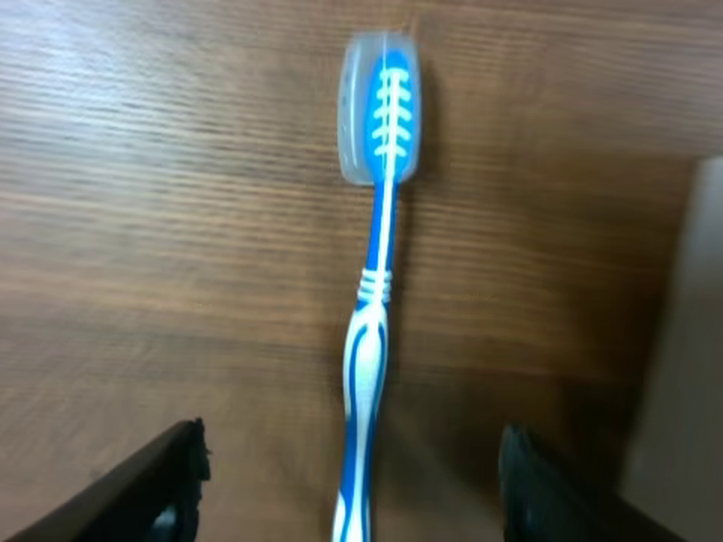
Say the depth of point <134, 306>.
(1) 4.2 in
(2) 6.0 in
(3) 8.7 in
(2) 6.0 in
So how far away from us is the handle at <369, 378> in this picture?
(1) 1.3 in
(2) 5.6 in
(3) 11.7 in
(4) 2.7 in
(2) 5.6 in
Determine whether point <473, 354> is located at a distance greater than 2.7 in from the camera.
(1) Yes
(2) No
(1) Yes
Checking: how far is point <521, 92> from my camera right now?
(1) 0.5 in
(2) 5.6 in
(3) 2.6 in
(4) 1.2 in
(2) 5.6 in
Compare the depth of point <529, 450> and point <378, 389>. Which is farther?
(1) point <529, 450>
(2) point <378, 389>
(2) point <378, 389>
